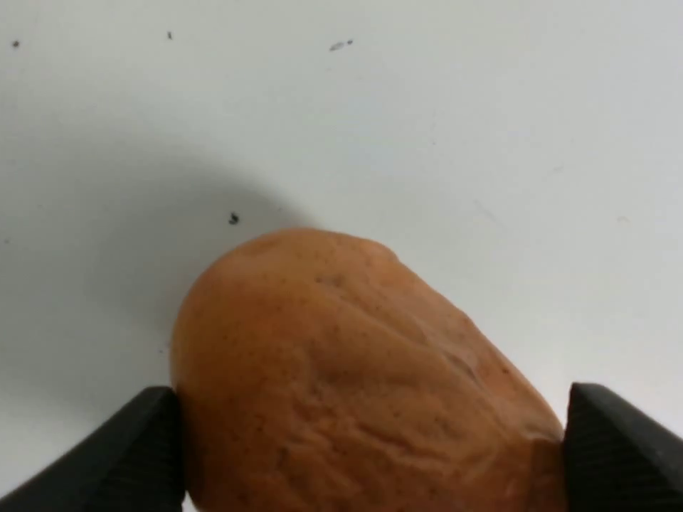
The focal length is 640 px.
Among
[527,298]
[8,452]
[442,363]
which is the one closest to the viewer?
[442,363]

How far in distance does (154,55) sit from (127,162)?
0.023 m

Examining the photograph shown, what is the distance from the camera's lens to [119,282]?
133 millimetres

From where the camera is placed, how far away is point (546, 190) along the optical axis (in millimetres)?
161

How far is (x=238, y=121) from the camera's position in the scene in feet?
0.456

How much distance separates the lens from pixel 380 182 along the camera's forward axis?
0.148 meters

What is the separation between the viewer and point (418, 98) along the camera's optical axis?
0.151 metres

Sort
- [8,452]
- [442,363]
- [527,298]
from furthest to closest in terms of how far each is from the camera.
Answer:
[527,298]
[8,452]
[442,363]

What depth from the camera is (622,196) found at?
0.548 ft

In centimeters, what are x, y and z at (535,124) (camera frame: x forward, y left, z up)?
(15.9, -4.8, 3.2)

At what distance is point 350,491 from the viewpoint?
0.091 m

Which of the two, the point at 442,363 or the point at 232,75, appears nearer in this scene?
the point at 442,363

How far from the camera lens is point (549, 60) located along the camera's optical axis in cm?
16.0

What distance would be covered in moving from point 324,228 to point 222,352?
0.159ft

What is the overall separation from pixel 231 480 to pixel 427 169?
86 mm

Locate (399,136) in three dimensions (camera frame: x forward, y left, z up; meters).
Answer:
(0.149, -0.013, 0.028)

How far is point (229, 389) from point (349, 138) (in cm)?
6.8

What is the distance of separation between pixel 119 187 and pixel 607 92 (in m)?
0.121

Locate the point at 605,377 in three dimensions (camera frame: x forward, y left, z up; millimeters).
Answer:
(167, -69, -32)

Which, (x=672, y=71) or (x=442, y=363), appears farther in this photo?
(x=672, y=71)

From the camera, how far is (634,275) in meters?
0.169

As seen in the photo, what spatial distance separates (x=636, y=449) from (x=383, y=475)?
0.116 ft
